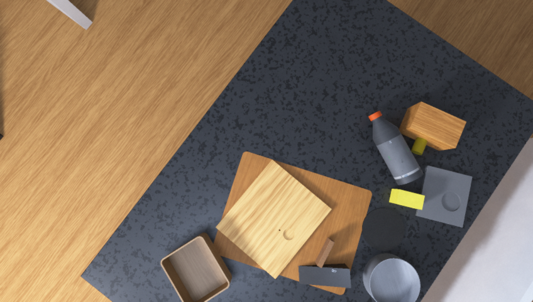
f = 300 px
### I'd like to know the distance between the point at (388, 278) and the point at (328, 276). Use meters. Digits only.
0.15

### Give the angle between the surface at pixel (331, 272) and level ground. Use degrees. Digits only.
22

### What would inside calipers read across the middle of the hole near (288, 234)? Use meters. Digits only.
0.03

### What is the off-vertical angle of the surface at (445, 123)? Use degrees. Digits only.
90

